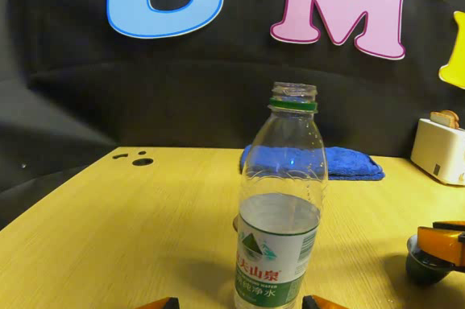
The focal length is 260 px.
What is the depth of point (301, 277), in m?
0.211
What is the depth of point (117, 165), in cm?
59.3
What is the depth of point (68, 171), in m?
0.635
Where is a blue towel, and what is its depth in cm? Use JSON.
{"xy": [352, 166], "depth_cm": 58.4}
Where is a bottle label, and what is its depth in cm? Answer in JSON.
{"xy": [273, 255], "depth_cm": 18.3}
